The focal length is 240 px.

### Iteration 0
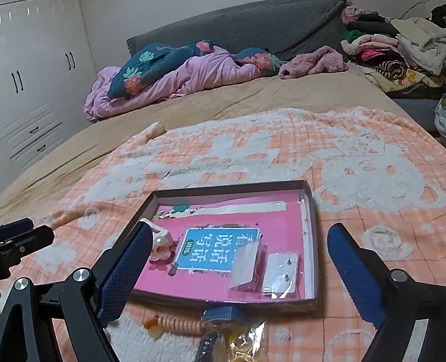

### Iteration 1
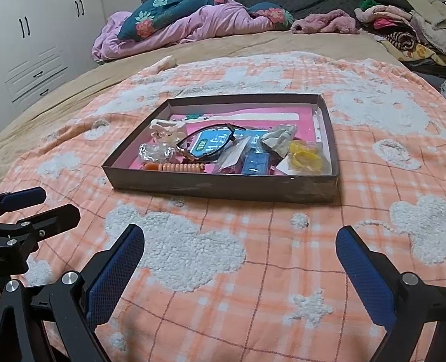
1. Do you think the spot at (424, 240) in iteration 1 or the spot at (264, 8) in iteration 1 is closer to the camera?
spot at (424, 240) in iteration 1
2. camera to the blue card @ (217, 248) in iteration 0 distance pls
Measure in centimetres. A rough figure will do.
35
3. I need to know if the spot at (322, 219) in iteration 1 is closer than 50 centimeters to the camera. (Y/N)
Y
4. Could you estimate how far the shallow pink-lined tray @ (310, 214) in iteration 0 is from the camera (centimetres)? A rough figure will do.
34
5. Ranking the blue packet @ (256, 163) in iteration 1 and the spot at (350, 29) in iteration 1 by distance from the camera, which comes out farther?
spot at (350, 29) in iteration 1
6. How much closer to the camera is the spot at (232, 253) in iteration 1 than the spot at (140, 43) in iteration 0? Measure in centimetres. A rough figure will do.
184
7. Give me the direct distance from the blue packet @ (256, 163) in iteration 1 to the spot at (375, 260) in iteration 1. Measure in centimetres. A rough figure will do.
21
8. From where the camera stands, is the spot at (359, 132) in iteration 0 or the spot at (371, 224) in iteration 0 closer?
spot at (371, 224) in iteration 0
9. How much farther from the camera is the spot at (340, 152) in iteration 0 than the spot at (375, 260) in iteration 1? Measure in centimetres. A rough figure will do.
42
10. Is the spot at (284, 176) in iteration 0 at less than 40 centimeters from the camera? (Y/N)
N
